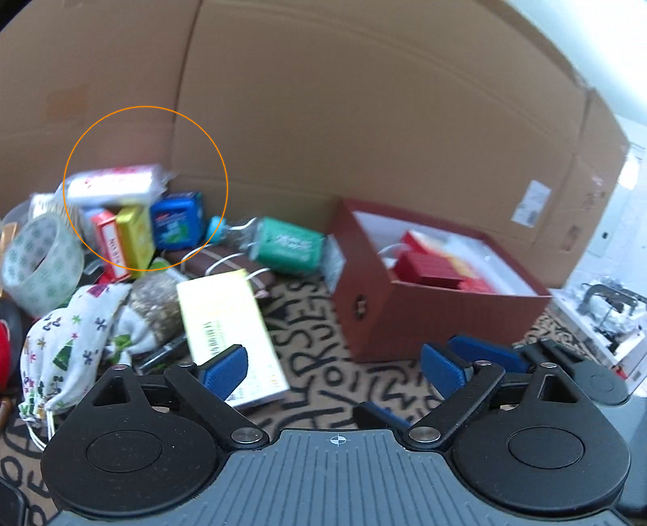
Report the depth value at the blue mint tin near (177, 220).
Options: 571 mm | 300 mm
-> 300 mm
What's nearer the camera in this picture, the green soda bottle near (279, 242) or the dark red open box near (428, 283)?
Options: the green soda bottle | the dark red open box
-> the dark red open box
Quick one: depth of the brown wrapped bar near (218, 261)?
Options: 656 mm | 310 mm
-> 310 mm
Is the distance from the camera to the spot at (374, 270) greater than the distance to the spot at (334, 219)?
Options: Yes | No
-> No
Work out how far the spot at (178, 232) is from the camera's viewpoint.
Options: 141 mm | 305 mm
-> 305 mm
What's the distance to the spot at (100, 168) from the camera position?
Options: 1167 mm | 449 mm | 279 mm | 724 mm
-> 279 mm
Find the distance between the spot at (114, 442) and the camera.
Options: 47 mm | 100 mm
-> 47 mm
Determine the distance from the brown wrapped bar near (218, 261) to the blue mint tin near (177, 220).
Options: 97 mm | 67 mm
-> 67 mm
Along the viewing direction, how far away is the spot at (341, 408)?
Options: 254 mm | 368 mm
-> 254 mm
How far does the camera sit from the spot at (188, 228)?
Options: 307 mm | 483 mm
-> 307 mm
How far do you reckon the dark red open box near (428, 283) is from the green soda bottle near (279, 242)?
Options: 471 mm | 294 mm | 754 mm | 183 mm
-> 183 mm
